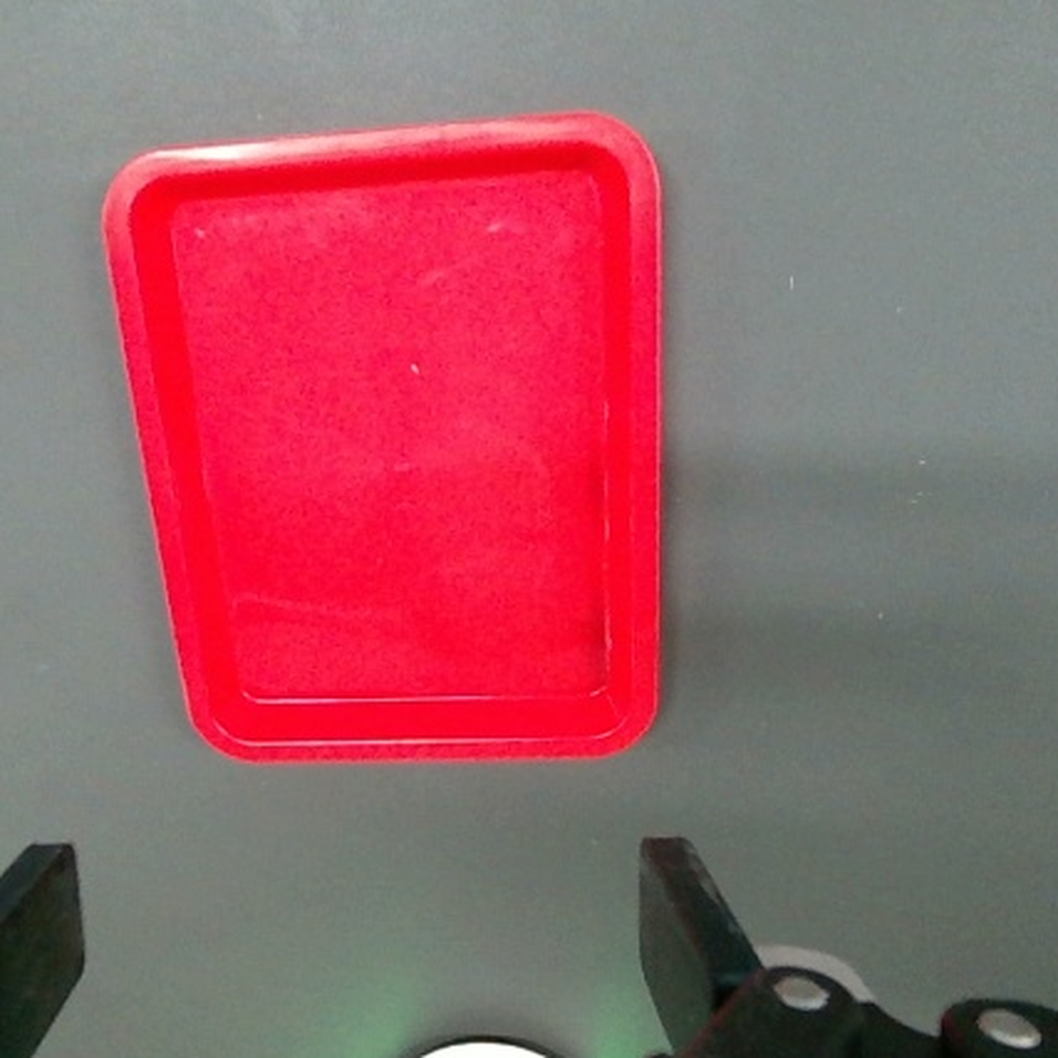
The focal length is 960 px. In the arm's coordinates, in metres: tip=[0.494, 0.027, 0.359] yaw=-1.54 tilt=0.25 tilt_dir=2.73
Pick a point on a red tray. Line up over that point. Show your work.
Red tray: pixel (392, 330)
Going straight down, the gripper lands at: (477, 446)
Offset right in the image ≈ -0.042 m
Offset up in the image ≈ 0.062 m
Image right, in the arm's axes = (cos(yaw), sin(yaw)) = (cos(-1.54), sin(-1.54)) = (0.031, -1.000)
Image up, in the arm's axes = (-sin(yaw), cos(yaw)) = (1.000, 0.031)
Move = offset right × image right + offset up × image up = -0.042 × (0.031, -1.000) + 0.062 × (1.000, 0.031) = (0.061, 0.044) m
Goal = tip + move = (0.494, 0.027) + (0.061, 0.044) = (0.555, 0.071) m
Distance to move = √(0.061² + 0.044²) = 0.075 m
Lined up before moving (within 0.02 m)? 0.075 ≥ 0.02, so no
